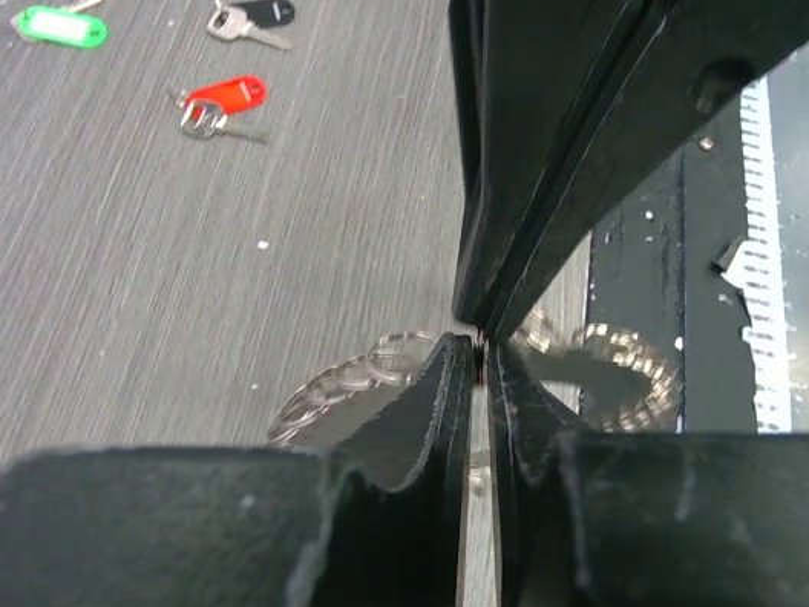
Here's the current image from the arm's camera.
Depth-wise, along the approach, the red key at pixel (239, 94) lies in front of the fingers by 24 centimeters.
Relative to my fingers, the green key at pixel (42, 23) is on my left.
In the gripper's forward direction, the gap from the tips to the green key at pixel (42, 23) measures 27 centimeters.
